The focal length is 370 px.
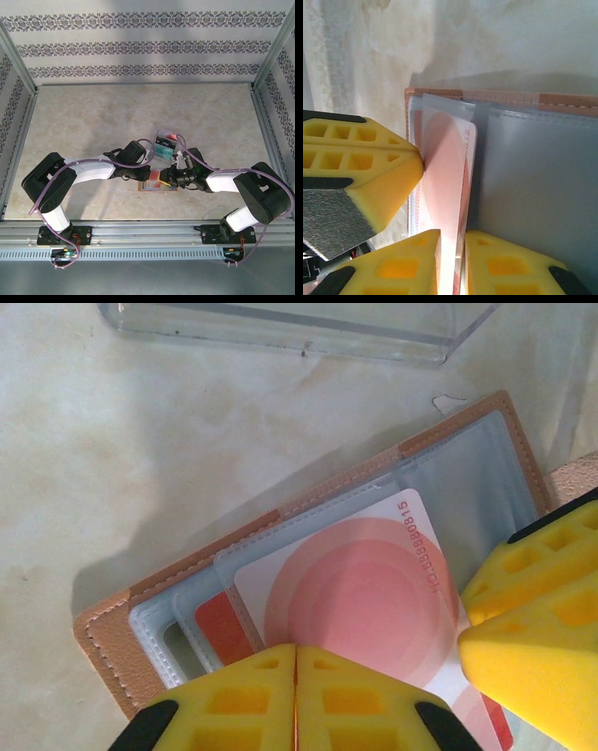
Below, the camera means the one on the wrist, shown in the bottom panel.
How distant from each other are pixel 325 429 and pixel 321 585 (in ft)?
0.15

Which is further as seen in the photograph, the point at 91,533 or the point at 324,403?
the point at 324,403

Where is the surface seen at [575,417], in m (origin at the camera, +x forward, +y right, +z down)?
(0.158, 0.123, -0.049)

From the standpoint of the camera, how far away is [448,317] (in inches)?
4.96

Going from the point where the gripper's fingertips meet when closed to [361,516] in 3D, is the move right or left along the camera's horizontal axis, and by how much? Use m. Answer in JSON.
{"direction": "right", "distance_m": 0.018}

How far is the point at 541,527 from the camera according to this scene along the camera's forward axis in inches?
4.50

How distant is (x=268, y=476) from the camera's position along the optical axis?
103 mm

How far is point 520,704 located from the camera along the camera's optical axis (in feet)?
0.29

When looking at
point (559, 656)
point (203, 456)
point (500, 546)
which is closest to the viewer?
point (559, 656)

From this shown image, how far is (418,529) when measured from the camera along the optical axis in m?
0.10

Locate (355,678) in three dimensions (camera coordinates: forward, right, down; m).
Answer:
(0.072, 0.012, 0.029)

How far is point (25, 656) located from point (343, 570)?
0.08 m

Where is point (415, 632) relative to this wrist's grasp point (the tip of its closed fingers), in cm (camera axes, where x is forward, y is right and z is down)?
(1.1, 3.4, -0.5)

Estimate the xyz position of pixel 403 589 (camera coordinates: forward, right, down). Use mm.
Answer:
(103, 31, 17)

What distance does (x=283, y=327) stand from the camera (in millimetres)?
102

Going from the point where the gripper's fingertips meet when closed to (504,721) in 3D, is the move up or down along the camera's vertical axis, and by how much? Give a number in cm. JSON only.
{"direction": "down", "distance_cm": 3.0}

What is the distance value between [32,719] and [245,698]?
0.05 m

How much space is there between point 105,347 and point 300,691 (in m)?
0.09

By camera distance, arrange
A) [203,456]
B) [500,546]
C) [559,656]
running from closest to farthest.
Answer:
[559,656], [203,456], [500,546]

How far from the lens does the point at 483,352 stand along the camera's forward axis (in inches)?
5.27

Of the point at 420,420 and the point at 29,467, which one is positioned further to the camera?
the point at 420,420

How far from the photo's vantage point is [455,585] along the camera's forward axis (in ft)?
0.35

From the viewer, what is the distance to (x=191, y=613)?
9.0 cm

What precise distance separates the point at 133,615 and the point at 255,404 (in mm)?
63

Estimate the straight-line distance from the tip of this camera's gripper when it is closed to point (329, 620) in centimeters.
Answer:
1.4

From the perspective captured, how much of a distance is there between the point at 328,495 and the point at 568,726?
0.253ft

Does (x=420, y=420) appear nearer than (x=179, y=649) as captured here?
No
